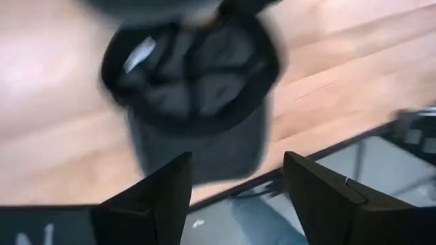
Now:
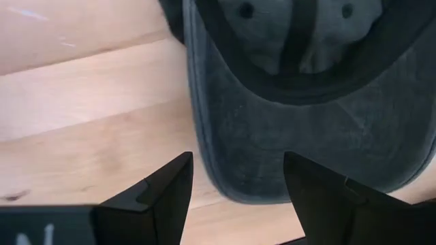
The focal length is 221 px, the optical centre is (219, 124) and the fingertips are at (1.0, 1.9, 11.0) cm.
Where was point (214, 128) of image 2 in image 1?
[148, 153]
